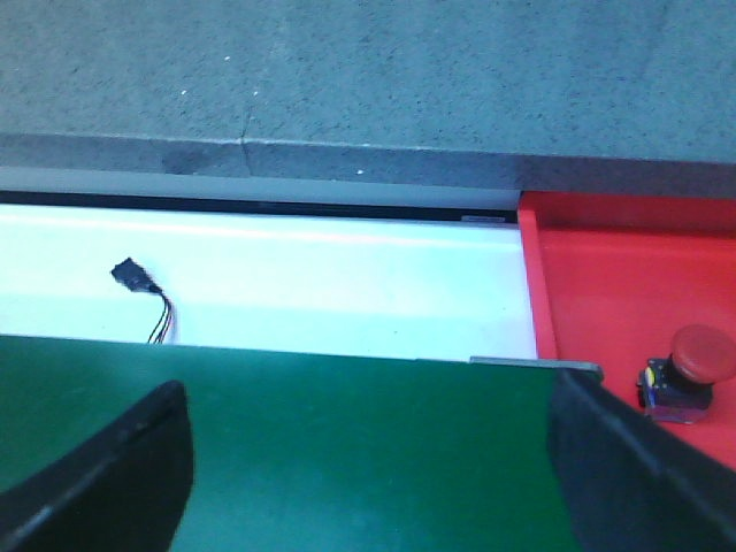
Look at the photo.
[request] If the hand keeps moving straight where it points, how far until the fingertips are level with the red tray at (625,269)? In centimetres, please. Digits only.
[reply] 32.0
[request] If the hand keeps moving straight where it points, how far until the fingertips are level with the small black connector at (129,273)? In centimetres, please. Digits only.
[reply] 33.0
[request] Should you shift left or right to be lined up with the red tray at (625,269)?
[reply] right
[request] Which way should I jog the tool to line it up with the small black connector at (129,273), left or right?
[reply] left
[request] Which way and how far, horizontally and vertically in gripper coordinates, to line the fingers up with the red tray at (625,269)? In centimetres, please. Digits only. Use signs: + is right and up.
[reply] [20.6, -9.2]
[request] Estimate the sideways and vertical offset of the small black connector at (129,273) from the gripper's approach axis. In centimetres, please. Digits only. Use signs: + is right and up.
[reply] [-19.1, -9.7]
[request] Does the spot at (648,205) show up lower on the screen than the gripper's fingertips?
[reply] no
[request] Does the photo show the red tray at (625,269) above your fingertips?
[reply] yes
